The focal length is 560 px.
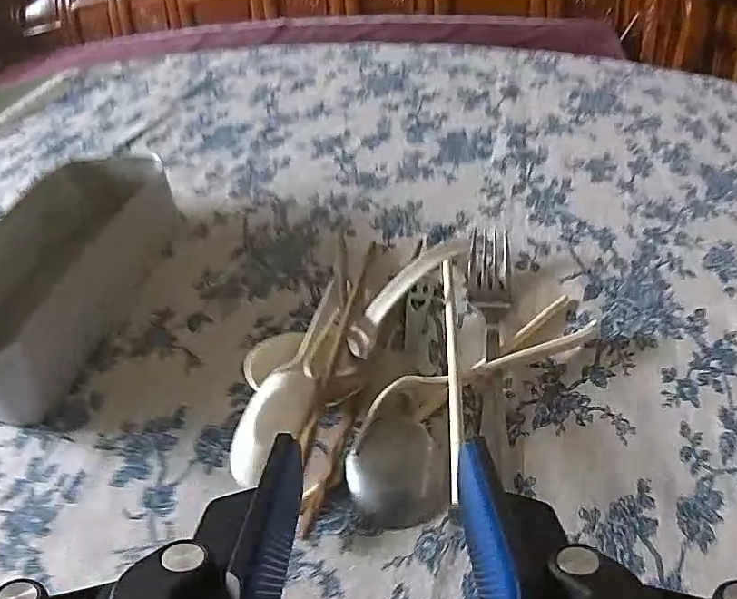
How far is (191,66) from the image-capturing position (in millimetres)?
709

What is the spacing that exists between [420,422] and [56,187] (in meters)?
0.347

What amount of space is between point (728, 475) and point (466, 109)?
409 mm

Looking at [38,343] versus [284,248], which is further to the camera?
[284,248]

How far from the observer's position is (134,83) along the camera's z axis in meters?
0.690

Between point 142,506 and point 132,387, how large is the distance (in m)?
0.079

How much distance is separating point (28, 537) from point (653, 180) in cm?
49.3

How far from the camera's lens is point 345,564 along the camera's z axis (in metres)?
0.213

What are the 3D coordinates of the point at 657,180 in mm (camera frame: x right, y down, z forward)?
(236, -99, 408)

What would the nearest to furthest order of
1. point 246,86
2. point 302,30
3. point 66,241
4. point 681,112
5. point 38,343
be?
point 38,343 < point 66,241 < point 681,112 < point 246,86 < point 302,30

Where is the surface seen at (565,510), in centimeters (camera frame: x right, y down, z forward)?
(8.5, 9.1, 22.1)

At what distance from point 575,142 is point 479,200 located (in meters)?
0.139

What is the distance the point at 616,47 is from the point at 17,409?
1.135 metres

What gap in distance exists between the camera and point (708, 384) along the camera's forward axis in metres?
0.260

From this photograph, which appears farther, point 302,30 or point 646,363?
point 302,30

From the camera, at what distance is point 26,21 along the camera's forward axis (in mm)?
1499

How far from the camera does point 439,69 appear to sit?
23.90 inches

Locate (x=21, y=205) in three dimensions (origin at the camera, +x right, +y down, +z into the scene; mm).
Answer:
(-268, -74, 368)

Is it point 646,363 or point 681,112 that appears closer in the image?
point 646,363

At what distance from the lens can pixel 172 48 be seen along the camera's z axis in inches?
47.97

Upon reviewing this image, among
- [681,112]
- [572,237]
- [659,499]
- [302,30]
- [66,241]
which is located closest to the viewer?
[659,499]

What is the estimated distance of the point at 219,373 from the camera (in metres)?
0.297

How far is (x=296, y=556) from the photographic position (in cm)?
21.7
